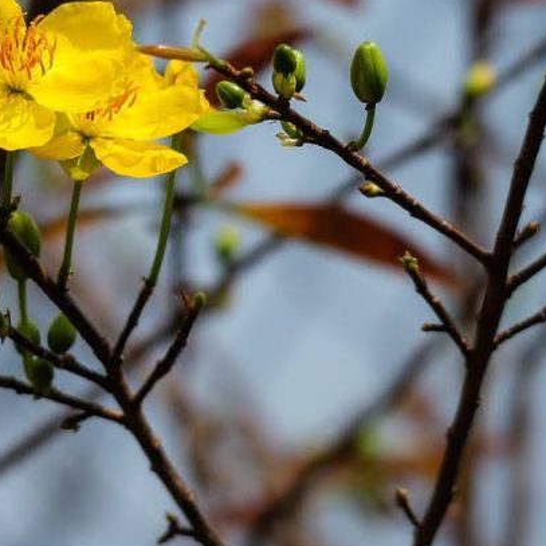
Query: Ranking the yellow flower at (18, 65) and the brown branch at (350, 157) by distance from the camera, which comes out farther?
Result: the yellow flower
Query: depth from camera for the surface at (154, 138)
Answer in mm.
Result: approximately 225 mm
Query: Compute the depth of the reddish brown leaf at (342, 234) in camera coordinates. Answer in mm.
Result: approximately 290 mm
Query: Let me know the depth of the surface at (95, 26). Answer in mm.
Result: approximately 229 mm
